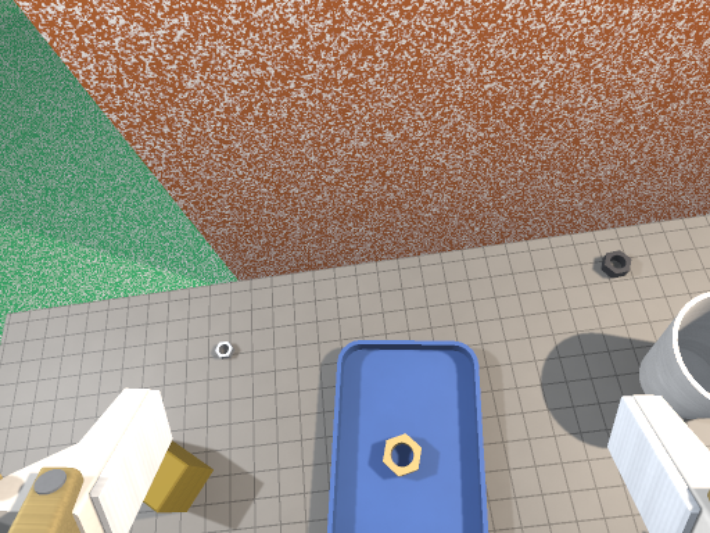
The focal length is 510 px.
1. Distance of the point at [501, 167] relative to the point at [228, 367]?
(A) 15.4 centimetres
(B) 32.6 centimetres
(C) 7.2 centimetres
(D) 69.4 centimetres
(D)
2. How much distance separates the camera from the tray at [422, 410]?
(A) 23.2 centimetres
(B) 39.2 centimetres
(B)
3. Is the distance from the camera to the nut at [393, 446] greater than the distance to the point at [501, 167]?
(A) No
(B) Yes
(A)
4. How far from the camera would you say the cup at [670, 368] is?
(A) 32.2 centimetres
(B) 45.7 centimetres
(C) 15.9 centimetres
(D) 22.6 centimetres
(A)
